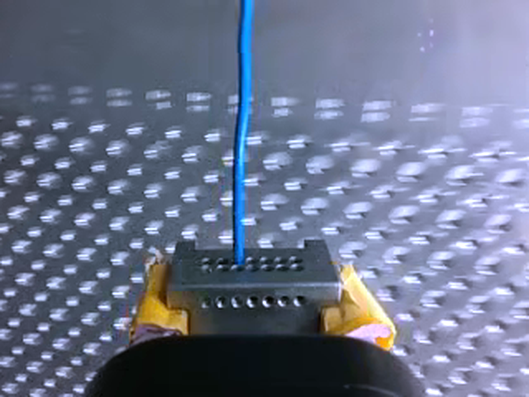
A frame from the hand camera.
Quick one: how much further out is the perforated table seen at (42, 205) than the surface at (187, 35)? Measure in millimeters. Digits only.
40
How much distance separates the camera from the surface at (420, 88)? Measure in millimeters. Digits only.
211
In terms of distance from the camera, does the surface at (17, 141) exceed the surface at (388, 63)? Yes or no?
yes
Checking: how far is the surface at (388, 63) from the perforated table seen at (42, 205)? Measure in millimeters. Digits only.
187
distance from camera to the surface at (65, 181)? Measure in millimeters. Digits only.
255
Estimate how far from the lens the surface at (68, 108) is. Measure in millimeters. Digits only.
243
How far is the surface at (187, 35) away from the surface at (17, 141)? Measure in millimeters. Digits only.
107
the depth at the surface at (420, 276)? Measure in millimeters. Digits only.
236
